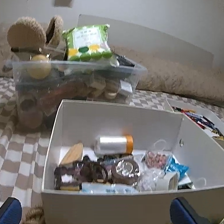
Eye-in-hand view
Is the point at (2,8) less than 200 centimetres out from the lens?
yes
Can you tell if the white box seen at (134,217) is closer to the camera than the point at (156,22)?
yes
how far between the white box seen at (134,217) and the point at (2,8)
My estimate is 141.1 centimetres.
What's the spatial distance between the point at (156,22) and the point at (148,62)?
roughly 43.4 centimetres
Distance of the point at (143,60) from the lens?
Around 107.1 centimetres.
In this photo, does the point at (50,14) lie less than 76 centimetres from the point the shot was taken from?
no
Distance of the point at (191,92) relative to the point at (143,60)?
They're about 35.7 centimetres apart.
